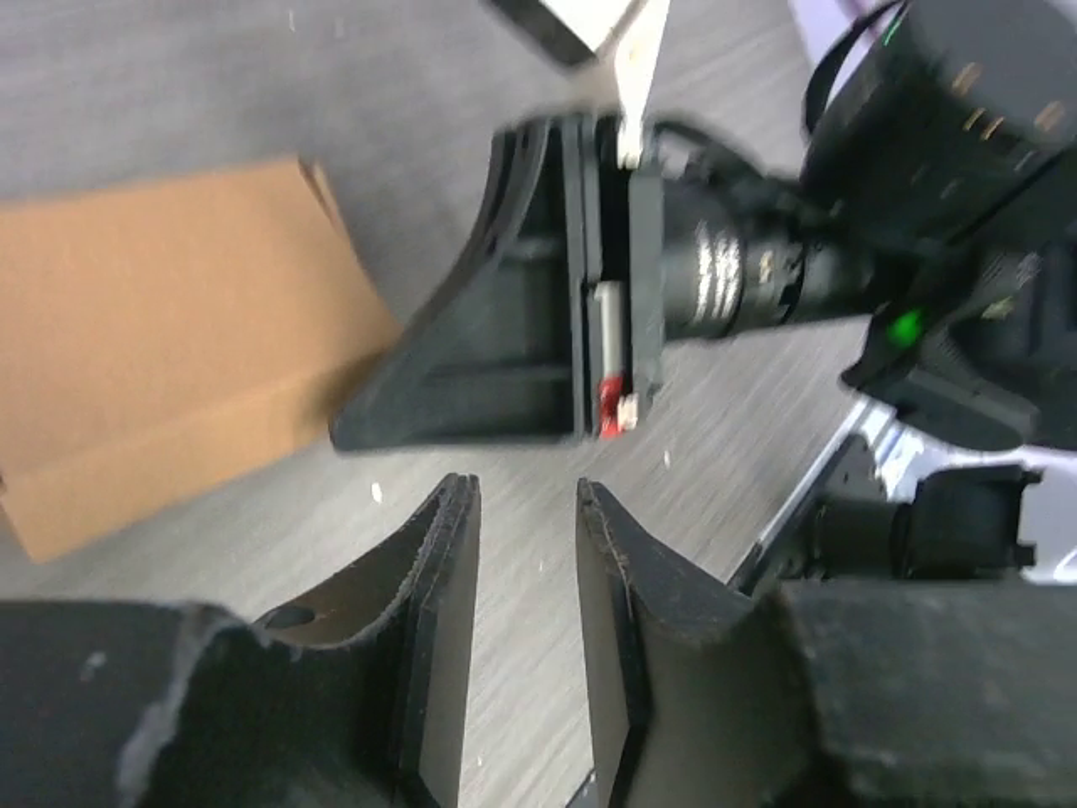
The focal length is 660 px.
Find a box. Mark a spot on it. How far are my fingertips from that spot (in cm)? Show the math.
Where the fingertips would meet: pixel (525, 488), depth ≈ 14.9 cm
Box: pixel (192, 320), depth ≈ 20.2 cm
Forward = object depth − fingertip depth = 20.2 − 14.9 = 5.3 cm
Right of the fingertips ≈ -10.4 cm
Down from the fingertips ≈ -4.5 cm
Total distance = √(forward² + right² + down²) = √(5.3² + (-10.4)² + (-4.5)²) = 12.5 cm
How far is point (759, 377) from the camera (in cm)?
46.5
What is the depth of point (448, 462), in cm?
30.7
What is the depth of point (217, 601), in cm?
24.2
